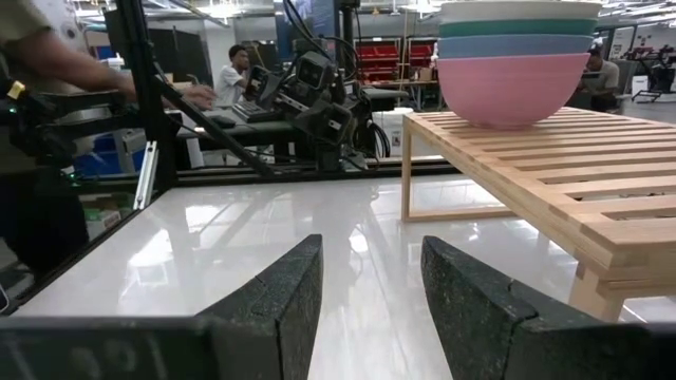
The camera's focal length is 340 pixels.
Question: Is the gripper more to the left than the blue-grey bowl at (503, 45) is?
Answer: Yes

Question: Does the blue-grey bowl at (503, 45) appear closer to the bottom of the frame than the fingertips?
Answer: No.

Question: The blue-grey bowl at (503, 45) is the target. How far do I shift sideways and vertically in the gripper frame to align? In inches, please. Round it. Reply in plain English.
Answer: The sideways and vertical offset from the gripper's axis to the blue-grey bowl at (503, 45) is 5 in right and 3 in up.

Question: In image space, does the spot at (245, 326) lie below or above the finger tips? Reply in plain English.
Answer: The spot at (245, 326) appears below the finger tips in the 2D image.

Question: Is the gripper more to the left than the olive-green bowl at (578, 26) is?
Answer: Yes

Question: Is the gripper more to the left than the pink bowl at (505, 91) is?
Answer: Yes

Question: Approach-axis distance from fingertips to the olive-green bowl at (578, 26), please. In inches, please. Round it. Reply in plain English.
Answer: Along where the gripper points, the separation between its tips and the olive-green bowl at (578, 26) is 9 in.

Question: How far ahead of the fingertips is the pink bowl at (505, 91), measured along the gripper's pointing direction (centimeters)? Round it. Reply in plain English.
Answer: Along the gripper's pointing direction, the pink bowl at (505, 91) lies ahead of the fingertips by 25 cm.

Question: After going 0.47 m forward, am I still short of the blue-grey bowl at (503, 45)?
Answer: No

